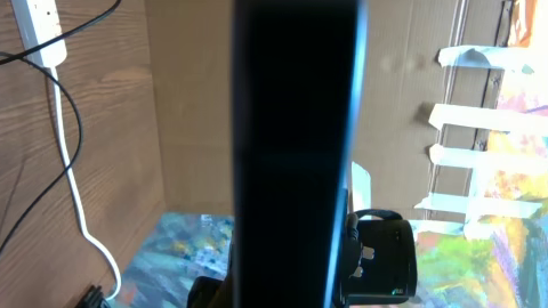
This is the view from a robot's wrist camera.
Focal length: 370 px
farther one between the point at column 470, row 0 and the point at column 480, row 179 ... The point at column 480, row 179.
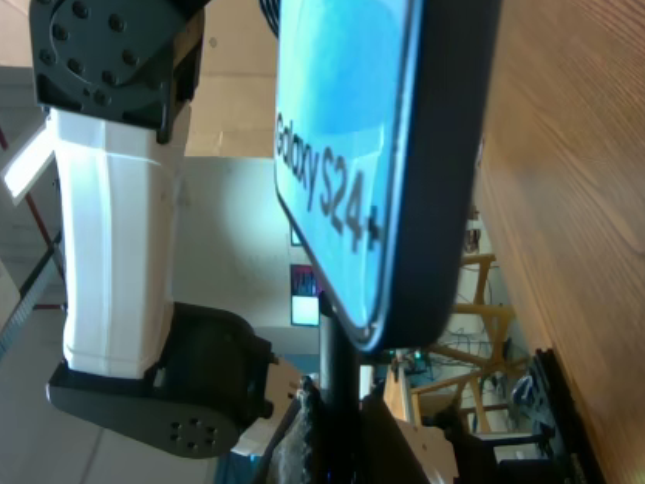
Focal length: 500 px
farther one between the point at column 548, row 368 and the point at column 132, row 47 ... The point at column 548, row 368.
